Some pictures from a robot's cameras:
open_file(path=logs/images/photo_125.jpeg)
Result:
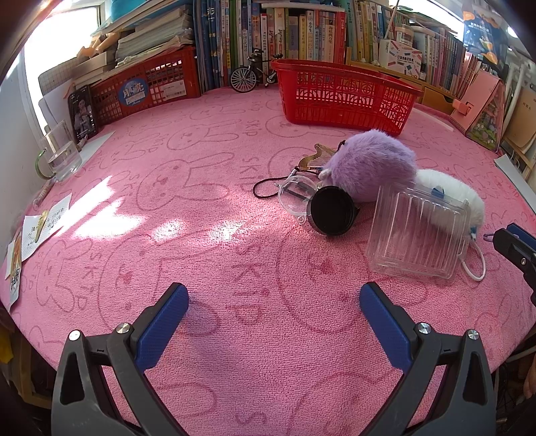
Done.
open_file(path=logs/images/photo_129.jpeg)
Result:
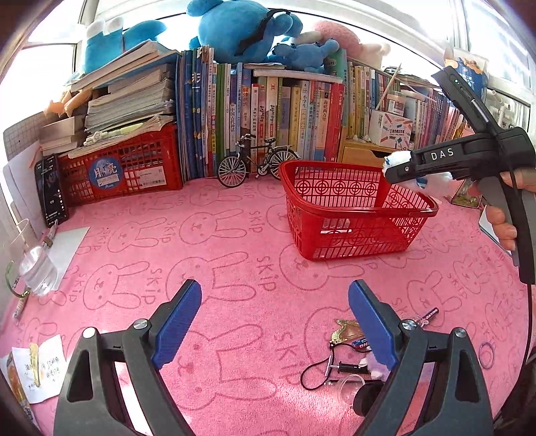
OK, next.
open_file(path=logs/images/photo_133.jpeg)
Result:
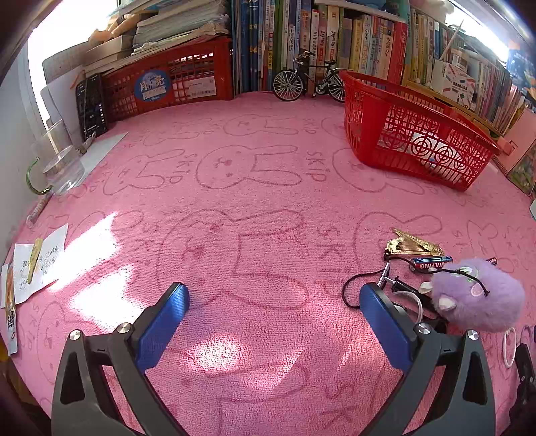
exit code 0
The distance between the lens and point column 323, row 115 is 28.6 cm.
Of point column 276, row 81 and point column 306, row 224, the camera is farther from point column 276, row 81.
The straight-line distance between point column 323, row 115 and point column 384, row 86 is 11.3 cm.
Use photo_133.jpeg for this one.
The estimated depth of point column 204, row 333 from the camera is 9.8 cm.
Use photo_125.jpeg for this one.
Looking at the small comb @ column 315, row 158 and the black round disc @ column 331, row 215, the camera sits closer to the black round disc.
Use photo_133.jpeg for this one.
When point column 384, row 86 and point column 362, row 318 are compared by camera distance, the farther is point column 384, row 86.
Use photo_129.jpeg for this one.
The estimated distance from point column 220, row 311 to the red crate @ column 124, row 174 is 36.7 cm.
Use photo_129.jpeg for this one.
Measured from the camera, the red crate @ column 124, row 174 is 34.9 cm away.
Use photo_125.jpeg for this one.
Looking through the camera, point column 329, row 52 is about 36.9 cm away.
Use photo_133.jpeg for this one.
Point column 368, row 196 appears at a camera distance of 16.5 cm.
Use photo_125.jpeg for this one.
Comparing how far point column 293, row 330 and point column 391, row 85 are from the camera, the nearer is point column 293, row 330.
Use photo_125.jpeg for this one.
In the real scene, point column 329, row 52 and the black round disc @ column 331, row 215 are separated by 50.4 cm, point to point.
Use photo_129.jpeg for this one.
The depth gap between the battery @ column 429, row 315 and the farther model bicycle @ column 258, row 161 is 25.9 cm.
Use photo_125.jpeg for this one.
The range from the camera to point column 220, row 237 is 13.8 cm.
